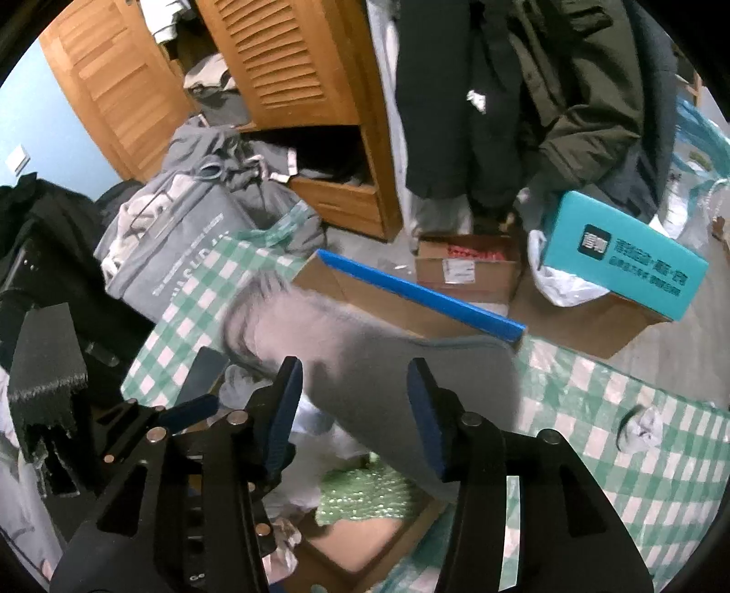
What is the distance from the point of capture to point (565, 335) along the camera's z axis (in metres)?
0.513

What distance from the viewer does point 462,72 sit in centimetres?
30.9

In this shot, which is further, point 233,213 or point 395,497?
point 233,213

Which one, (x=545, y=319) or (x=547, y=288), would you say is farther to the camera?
(x=545, y=319)

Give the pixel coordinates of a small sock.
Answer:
(643, 424)

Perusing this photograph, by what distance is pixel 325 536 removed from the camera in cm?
22.3

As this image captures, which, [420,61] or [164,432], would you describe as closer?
[164,432]

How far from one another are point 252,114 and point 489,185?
0.700 m

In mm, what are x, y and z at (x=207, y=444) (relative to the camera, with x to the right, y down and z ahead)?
(-41, 42, 63)

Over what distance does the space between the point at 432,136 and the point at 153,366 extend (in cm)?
64.7

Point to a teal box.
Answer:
[625, 256]

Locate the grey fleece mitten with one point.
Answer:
[388,361]

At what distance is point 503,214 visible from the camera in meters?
0.708

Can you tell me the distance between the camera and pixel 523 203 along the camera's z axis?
47.0 centimetres

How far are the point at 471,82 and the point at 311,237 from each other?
0.710m

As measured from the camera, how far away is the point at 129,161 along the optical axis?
0.694 meters

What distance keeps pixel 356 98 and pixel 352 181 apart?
457 mm

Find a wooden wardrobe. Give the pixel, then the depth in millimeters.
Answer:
(283, 69), 499 millimeters

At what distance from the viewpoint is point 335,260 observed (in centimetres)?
29.1

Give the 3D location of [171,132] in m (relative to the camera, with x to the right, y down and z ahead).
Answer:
(-0.703, -0.628, 0.785)

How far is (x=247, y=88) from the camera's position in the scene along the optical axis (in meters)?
0.598
